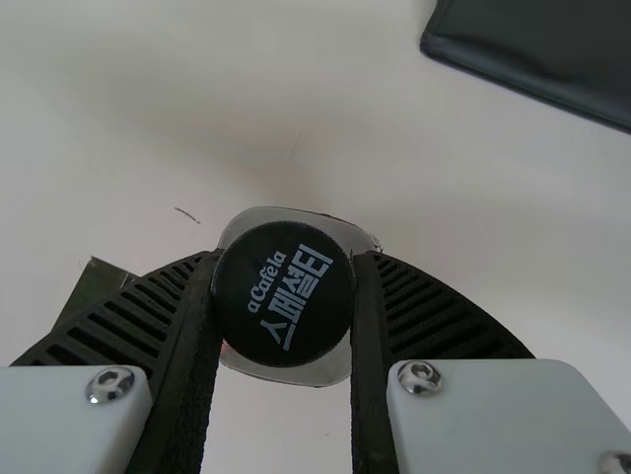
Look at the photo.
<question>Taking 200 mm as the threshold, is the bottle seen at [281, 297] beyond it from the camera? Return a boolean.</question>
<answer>false</answer>
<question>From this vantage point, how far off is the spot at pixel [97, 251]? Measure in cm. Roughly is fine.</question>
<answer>The spot at pixel [97, 251] has a depth from the camera of 28 cm.</answer>
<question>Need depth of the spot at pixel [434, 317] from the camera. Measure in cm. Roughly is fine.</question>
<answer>The depth of the spot at pixel [434, 317] is 9 cm.</answer>
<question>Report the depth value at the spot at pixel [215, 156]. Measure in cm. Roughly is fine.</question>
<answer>The camera sees the spot at pixel [215, 156] at a depth of 30 cm.</answer>
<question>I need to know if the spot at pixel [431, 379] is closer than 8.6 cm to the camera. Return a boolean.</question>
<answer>true</answer>
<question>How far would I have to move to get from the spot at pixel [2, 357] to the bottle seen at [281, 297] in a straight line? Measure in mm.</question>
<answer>The spot at pixel [2, 357] and the bottle seen at [281, 297] sit about 278 mm from each other.</answer>
